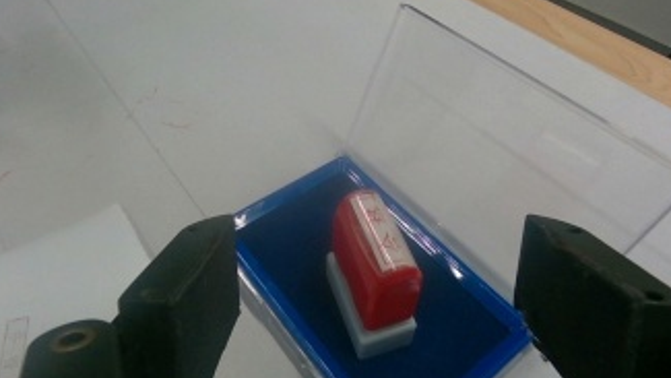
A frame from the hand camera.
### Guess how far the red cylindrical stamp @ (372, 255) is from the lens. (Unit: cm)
It's roughly 16.1 cm from the lens.

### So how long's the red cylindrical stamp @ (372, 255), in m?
I'd guess 0.052 m.

